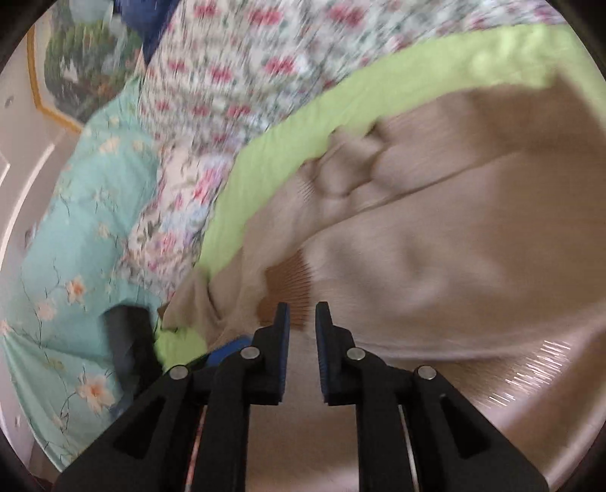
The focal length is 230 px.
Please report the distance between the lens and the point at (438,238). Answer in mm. About 154 mm.
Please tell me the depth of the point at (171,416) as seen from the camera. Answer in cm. About 4.8 cm.
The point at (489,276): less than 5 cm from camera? No.
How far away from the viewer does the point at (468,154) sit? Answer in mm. About 146 mm.
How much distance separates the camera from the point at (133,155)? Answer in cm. About 50.3 cm.
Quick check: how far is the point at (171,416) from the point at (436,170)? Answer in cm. About 22.3 cm.
